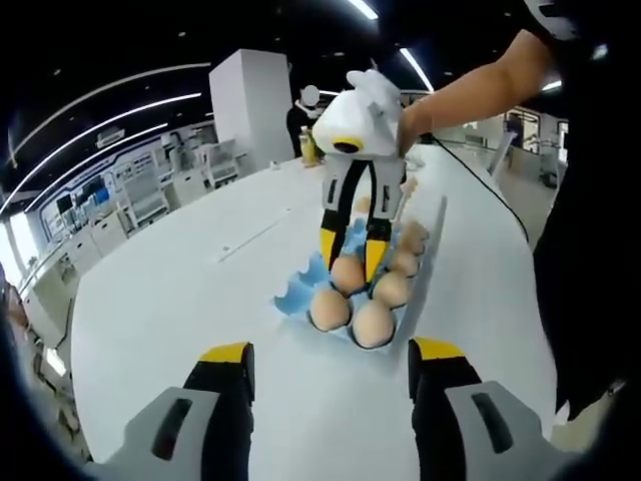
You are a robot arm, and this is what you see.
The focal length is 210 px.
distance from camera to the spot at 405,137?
195 millimetres
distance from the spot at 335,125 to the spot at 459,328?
246 millimetres
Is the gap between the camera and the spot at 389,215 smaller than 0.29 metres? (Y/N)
Y
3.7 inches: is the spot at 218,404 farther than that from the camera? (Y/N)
N
